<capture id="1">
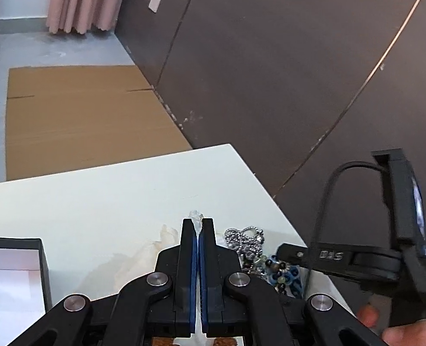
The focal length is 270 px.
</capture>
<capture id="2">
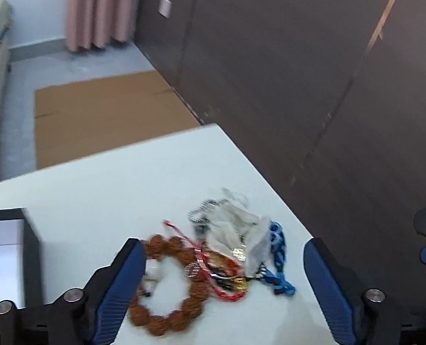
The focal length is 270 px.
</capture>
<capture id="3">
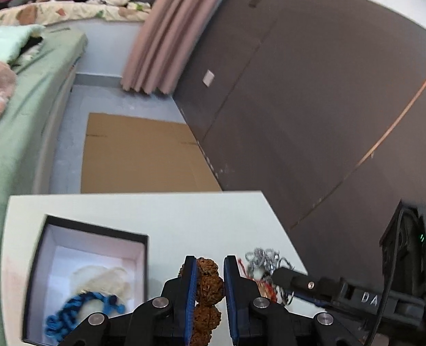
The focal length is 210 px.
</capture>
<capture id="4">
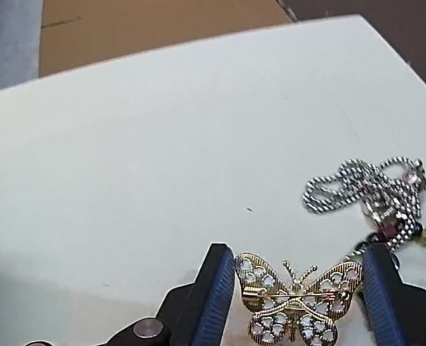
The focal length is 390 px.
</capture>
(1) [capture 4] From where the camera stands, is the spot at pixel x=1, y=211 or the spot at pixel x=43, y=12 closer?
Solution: spot at pixel x=1, y=211
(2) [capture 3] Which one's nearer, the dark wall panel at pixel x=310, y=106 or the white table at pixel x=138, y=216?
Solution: white table
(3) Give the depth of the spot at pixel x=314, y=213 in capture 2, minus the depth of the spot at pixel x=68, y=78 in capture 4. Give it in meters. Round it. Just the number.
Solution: 0.50
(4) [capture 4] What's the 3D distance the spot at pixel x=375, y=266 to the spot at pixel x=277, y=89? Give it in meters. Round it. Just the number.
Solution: 0.13
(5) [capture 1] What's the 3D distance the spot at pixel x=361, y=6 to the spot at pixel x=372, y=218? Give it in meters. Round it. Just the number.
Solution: 0.49
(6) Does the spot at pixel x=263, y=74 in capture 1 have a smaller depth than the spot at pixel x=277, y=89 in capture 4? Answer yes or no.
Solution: no
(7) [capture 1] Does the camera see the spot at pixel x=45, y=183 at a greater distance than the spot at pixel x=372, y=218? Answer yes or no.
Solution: no
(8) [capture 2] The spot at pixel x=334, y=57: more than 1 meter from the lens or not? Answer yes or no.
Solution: no
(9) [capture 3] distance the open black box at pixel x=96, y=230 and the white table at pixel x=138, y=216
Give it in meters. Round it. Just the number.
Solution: 0.09
